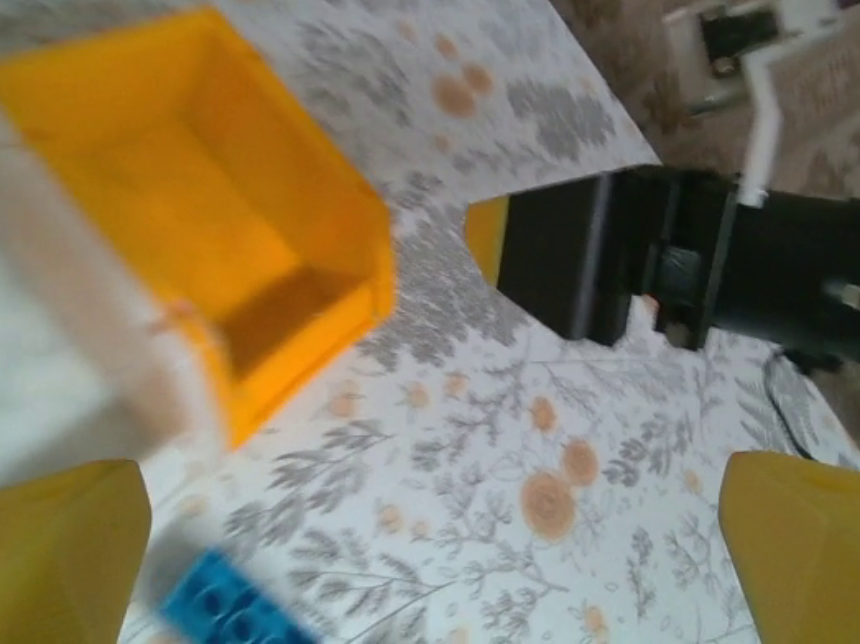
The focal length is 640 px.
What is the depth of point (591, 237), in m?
0.22
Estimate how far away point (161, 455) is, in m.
0.25
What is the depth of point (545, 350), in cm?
43.9
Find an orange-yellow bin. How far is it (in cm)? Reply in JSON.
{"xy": [161, 122], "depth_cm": 34.3}
